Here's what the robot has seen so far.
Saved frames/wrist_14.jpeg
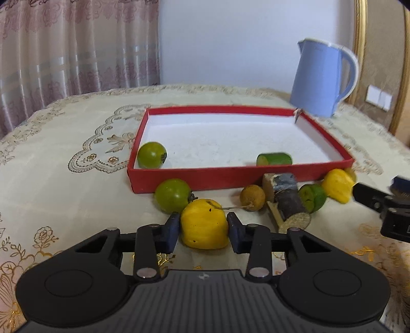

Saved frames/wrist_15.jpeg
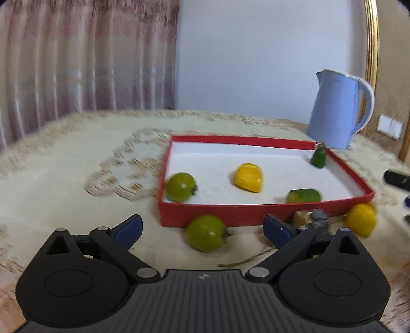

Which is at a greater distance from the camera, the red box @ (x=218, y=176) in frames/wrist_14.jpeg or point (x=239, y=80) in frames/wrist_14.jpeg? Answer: point (x=239, y=80) in frames/wrist_14.jpeg
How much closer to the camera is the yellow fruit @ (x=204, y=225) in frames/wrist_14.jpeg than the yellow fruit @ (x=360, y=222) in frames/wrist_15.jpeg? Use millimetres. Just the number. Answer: 47
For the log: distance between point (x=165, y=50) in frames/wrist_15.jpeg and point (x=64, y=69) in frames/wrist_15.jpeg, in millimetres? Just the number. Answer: 746
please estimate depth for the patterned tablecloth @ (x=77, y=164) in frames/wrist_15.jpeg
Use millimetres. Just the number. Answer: 291
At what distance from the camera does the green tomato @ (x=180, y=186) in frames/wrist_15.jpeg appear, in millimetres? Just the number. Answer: 214
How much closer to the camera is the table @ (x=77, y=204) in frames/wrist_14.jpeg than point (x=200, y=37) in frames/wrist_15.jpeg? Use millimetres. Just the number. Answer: 893
